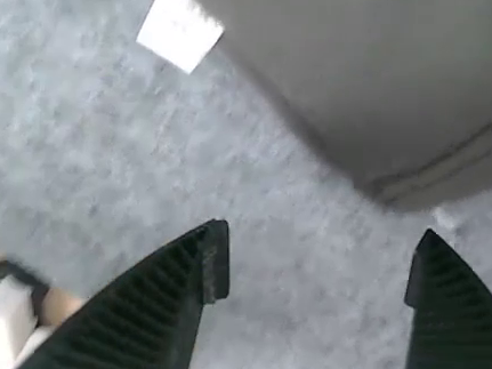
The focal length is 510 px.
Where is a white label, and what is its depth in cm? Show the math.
Position in the image: (178, 31)
Opposite edges: (150, 7), (213, 46)
Size in the image = √((213 − 150)² + (46 − 7)²) = 74 px
Physical size ≈ 1.9 cm
Depth = focal length × physical size / size in the image = 510 × 1.9 / 74 = 13.1 cm
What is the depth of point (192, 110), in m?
0.150
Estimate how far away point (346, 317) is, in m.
0.183
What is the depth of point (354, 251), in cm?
16.9
